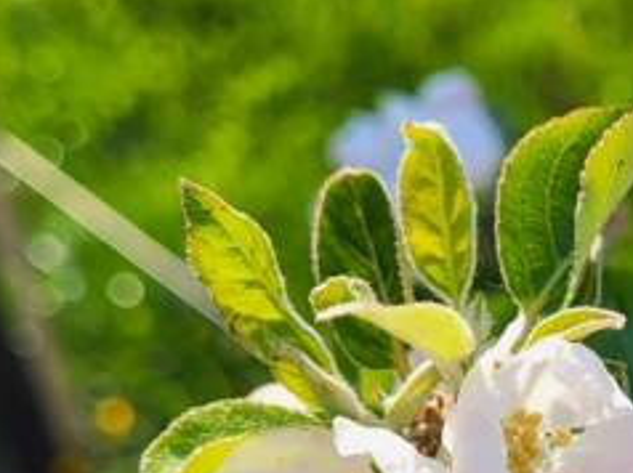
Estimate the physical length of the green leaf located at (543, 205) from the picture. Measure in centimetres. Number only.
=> 2.8
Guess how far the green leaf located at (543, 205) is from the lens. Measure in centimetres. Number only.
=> 36.2
